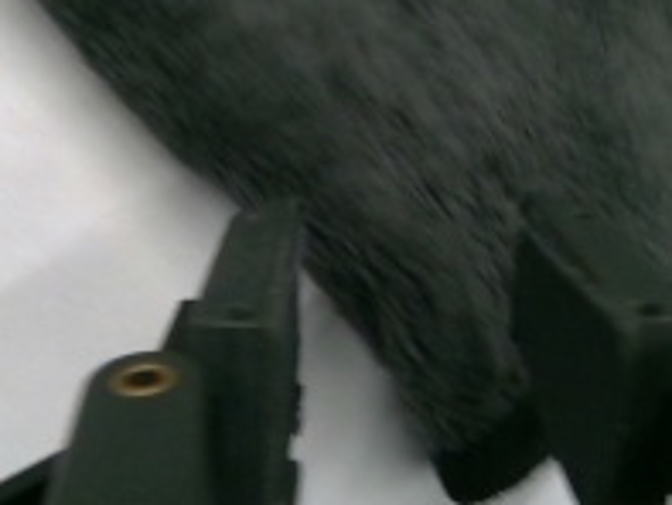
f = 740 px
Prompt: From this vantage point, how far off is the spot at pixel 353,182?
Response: Around 12.7 cm

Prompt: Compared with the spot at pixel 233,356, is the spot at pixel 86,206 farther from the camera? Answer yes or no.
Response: Yes

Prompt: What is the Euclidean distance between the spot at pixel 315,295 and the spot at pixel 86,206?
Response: Around 4.6 cm

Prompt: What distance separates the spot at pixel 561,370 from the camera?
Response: Around 8.6 cm

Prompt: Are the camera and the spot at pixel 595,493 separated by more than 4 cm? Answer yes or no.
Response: Yes

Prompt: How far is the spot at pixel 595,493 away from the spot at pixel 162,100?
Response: Around 10.2 cm

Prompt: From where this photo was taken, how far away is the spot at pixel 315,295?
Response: Around 13.3 cm

